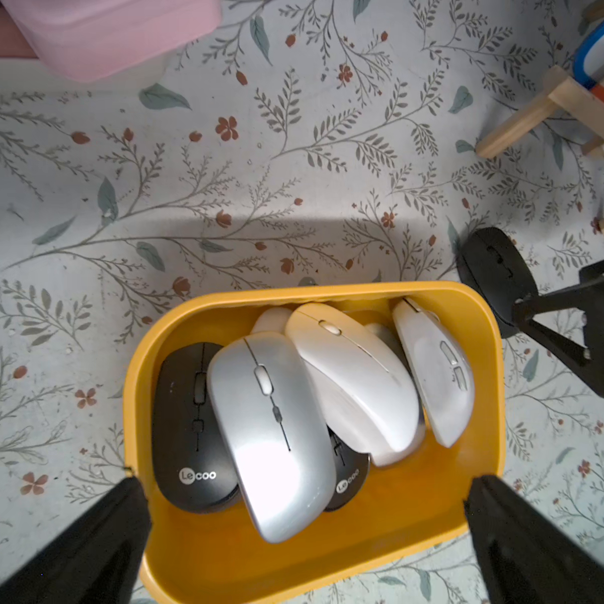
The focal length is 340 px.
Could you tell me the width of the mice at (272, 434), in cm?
Edge to edge, the mice at (272, 434) spans 5.4 centimeters.
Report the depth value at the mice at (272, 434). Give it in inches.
From where the picture was taken, the mice at (272, 434) is about 7.0 inches away.
